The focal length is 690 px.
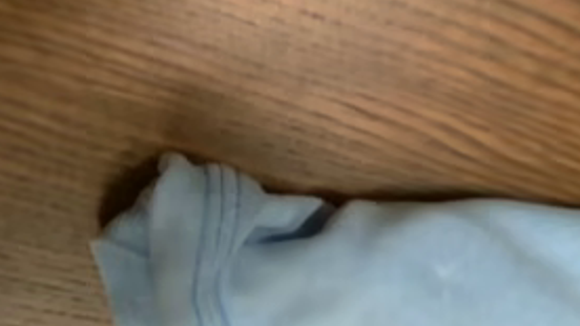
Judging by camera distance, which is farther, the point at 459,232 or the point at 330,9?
the point at 459,232

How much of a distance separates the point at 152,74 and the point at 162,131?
1.6cm

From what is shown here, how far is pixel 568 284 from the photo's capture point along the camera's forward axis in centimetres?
23.6

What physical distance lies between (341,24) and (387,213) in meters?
0.061

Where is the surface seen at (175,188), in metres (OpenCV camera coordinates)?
(-0.032, 0.007, 0.197)

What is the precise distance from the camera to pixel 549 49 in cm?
21.2

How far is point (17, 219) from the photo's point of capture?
0.647ft

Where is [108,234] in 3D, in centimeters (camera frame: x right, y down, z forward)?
(-5.1, 2.1, 20.0)

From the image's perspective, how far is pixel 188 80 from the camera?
19.6cm

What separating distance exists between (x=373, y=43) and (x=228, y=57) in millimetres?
42

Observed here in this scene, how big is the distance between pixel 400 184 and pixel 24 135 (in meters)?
0.110

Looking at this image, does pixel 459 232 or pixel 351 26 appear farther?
pixel 459 232

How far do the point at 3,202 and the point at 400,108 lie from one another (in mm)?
117

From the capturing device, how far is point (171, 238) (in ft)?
0.658

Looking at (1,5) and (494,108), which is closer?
(1,5)

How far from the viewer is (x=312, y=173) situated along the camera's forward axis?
8.23 inches

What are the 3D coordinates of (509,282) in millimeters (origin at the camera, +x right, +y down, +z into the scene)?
(77, 42, 231)

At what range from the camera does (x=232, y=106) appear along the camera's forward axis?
200 millimetres

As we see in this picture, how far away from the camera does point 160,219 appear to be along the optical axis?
0.649ft

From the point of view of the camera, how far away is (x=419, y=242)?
0.221 metres

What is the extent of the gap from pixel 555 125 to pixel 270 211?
9.8 centimetres
